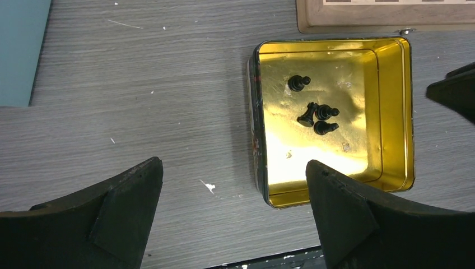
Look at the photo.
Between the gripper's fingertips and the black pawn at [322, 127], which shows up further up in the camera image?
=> In the camera image, the black pawn at [322, 127] appears further up.
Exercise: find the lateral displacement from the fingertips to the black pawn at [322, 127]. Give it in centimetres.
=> 10.5cm to the right.
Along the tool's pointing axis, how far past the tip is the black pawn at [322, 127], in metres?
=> I'd say 0.113m.
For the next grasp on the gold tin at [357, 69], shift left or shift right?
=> Looks like right.
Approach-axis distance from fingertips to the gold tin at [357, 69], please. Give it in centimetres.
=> About 17.5cm.
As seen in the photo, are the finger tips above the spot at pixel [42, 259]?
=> Yes.
